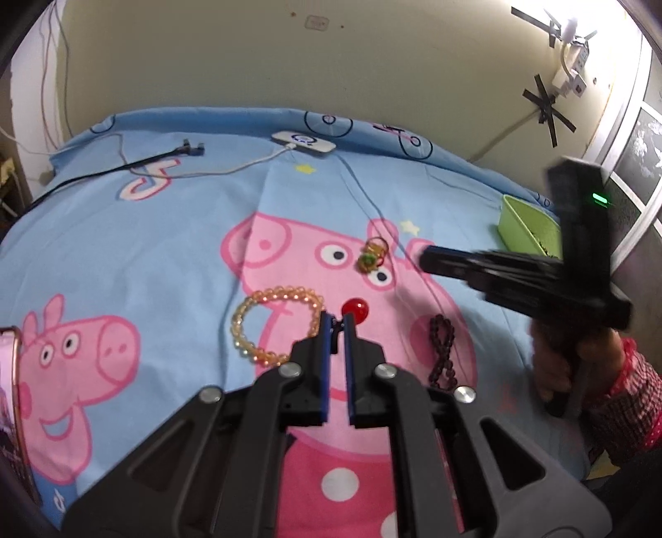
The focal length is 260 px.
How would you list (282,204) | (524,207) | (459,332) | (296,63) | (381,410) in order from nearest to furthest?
(381,410) < (459,332) < (282,204) < (296,63) < (524,207)

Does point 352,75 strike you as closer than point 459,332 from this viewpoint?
No

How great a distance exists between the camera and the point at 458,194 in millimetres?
388

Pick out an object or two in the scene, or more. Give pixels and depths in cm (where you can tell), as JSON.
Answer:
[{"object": "dark bead strand", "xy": [442, 352]}, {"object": "blue cartoon bedsheet", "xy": [145, 248], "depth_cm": 17.9}, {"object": "green tray", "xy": [528, 225]}, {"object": "amber bead bracelet", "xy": [272, 323]}]

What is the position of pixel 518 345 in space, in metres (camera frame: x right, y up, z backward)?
(0.187, -0.085, -0.201)

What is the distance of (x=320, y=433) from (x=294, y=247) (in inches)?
5.96

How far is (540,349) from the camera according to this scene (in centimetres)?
14.3

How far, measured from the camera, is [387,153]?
39.8 cm

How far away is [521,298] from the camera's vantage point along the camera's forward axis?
0.111 metres

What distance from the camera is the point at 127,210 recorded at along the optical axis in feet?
0.657

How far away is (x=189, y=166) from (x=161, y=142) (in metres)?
0.105

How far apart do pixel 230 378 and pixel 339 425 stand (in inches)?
2.88

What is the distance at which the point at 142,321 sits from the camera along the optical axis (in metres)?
0.140

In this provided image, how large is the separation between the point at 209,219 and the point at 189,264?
57 mm

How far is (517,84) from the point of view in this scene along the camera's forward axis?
0.308 meters

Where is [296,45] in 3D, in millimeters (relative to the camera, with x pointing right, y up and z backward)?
(-58, 330, -281)

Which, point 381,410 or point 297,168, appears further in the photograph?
point 297,168

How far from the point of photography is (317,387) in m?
0.075
